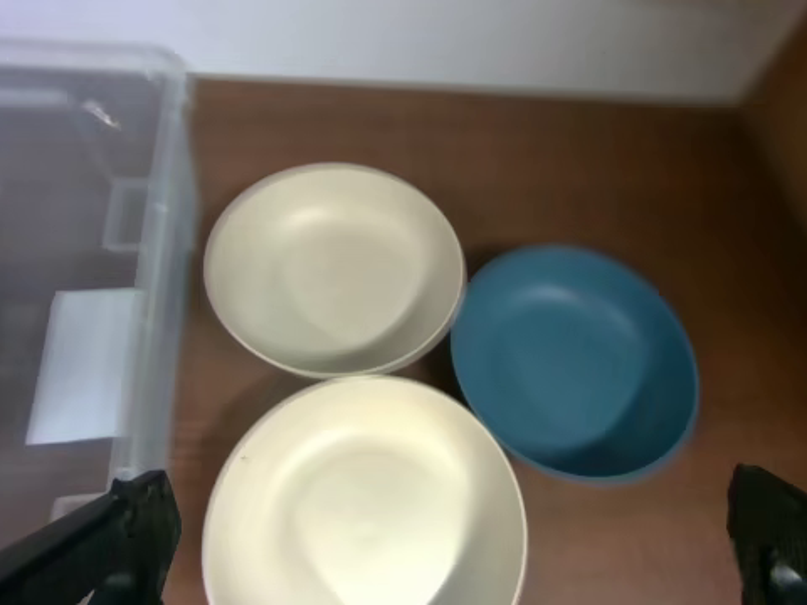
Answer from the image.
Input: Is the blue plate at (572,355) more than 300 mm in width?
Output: no
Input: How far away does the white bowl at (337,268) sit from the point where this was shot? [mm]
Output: 485 mm
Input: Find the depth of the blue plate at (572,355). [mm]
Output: 474 mm
